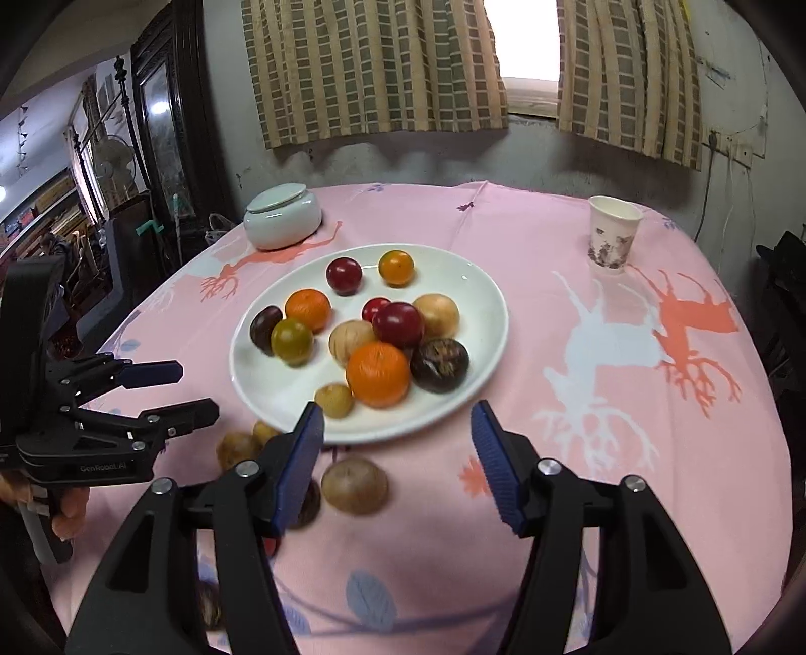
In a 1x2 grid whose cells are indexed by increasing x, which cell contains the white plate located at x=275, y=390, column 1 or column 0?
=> column 0
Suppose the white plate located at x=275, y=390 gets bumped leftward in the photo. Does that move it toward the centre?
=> no
